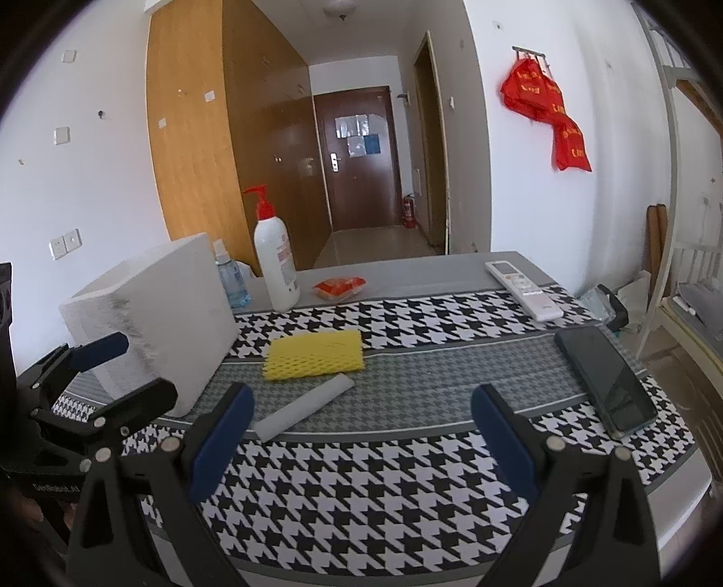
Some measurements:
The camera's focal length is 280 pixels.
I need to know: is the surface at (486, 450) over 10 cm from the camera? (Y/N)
Y
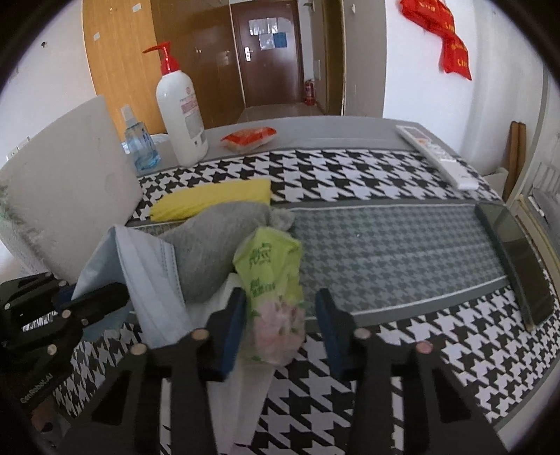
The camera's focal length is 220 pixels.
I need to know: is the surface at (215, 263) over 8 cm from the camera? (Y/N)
Y
